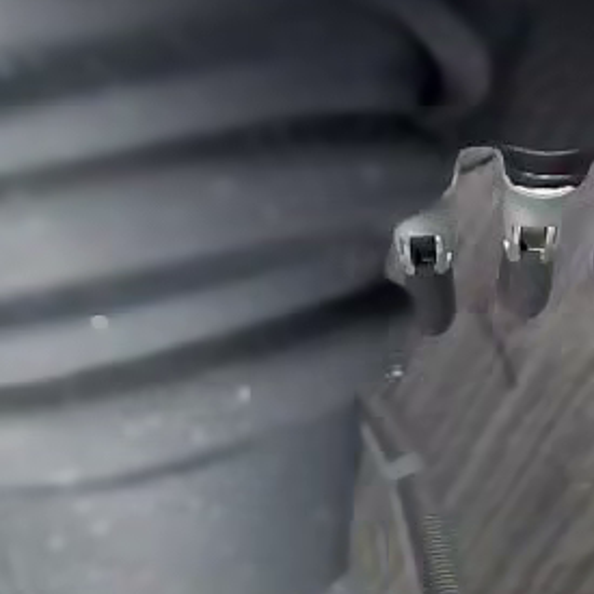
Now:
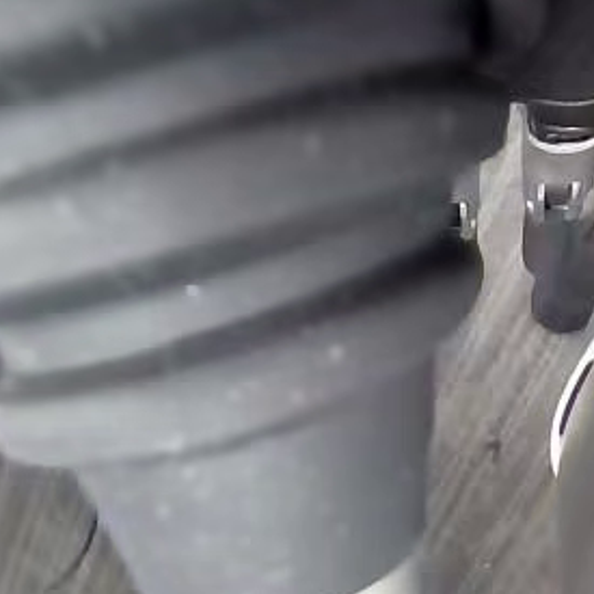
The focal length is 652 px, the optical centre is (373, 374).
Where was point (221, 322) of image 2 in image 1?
moved
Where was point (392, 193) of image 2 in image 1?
moved
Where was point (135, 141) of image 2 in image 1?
moved
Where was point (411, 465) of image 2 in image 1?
moved
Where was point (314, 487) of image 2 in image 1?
moved
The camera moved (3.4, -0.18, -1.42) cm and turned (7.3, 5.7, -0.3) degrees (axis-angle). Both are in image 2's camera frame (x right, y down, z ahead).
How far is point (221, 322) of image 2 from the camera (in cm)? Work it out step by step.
In image 1: it moved, so can't triangulate
Depth by eye ≈ 8.0 cm
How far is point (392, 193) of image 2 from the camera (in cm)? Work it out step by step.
In image 1: it moved, so can't triangulate
Depth by eye ≈ 8.2 cm
